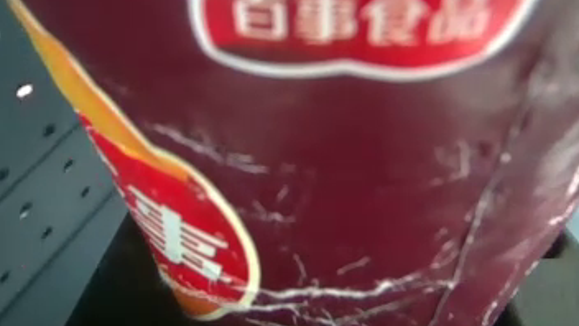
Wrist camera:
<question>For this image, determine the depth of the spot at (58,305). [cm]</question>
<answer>It's about 24.8cm away.</answer>
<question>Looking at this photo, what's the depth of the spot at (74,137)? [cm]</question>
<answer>Roughly 22.4cm.</answer>
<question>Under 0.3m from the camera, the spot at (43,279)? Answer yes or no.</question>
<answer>yes</answer>
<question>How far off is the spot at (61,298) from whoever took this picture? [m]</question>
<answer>0.249m from the camera.</answer>
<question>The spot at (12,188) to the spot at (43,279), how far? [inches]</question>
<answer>It comes to 2.3in.</answer>
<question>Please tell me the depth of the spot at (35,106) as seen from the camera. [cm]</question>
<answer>Looks like 19.6cm.</answer>
